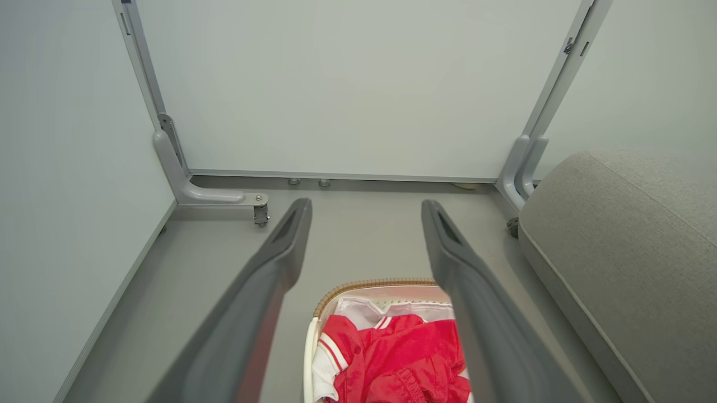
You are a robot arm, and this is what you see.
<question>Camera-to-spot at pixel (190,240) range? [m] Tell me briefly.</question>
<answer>Depth: 0.704 meters.</answer>
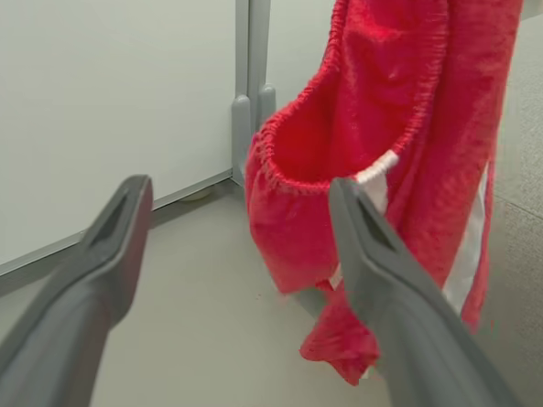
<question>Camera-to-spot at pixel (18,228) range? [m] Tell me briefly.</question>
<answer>Depth: 0.691 meters.</answer>
